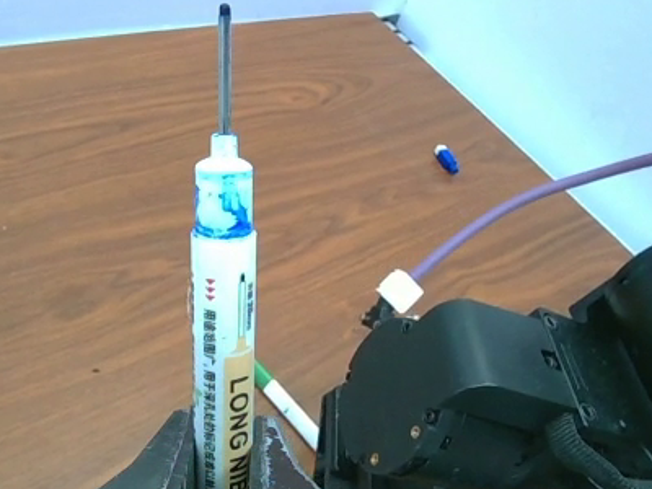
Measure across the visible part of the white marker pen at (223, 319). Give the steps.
Physical size ≈ 1.1 cm
Opposite edges: (193, 319), (255, 319)
Size in the image = 255 − 193 = 62 px
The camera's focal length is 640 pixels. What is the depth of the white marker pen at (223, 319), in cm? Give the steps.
Depth = focal length × physical size ÷ size in the image = 640 × 1.1 ÷ 62 = 11.4 cm
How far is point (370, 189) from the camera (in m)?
0.670
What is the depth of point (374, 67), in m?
0.827
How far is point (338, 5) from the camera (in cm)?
88.4
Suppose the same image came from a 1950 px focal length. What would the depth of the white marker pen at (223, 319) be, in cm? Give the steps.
Depth = focal length × physical size ÷ size in the image = 1950 × 1.1 ÷ 62 = 34.6 cm
